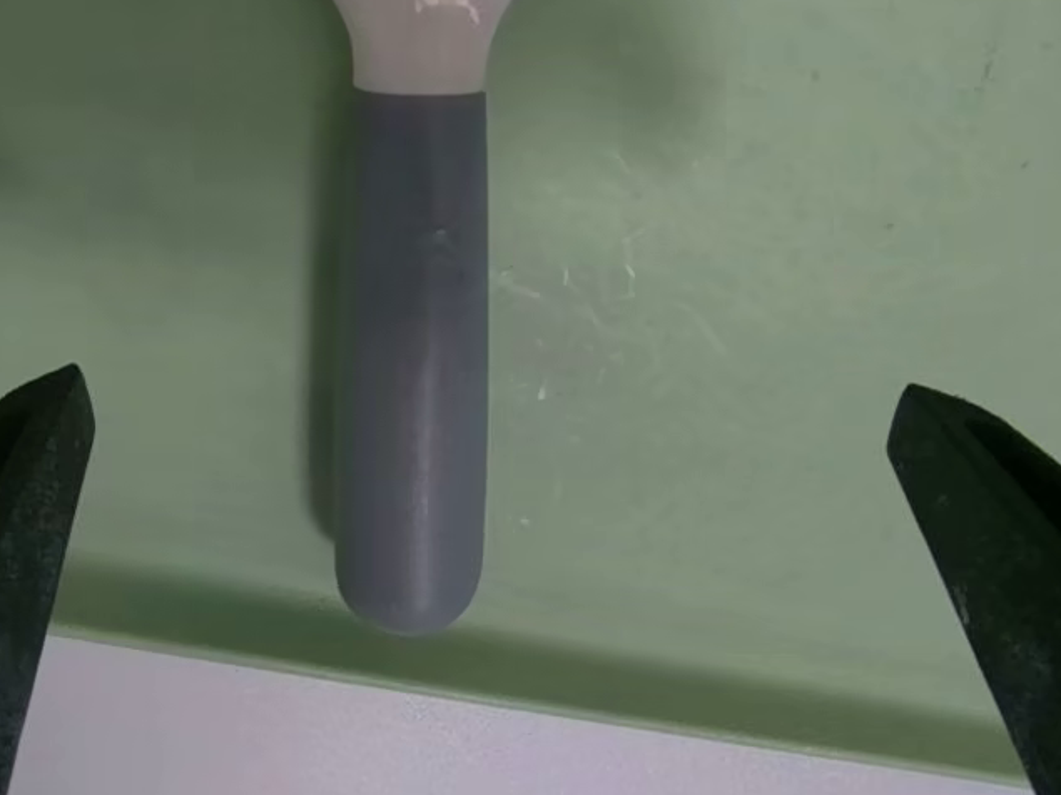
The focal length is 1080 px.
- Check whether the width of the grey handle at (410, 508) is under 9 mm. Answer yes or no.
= No
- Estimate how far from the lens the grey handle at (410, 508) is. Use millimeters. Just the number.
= 165
